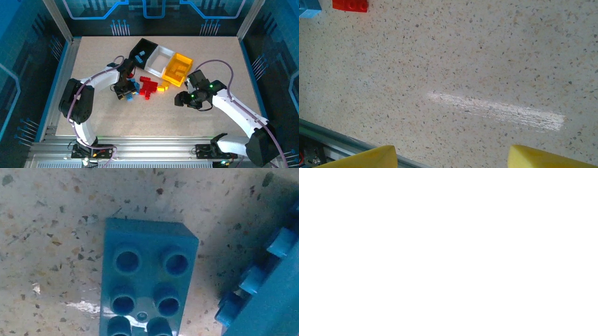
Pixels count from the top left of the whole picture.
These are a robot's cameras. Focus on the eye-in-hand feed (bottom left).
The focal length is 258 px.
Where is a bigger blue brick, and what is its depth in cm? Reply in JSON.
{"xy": [297, 302], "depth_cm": 8.3}
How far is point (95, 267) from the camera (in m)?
0.107
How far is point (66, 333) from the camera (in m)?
0.121
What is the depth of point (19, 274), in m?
0.105
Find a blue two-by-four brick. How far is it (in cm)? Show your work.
Position in the image: (143, 296)
Opposite edges: (100, 298), (184, 303)
Size in the image = √((184 - 100)² + (303 - 298)²) = 84 px
Physical size ≈ 3.1 cm
Distance = focal length · physical size / size in the image = 258 · 3.1 / 84 = 9.5 cm
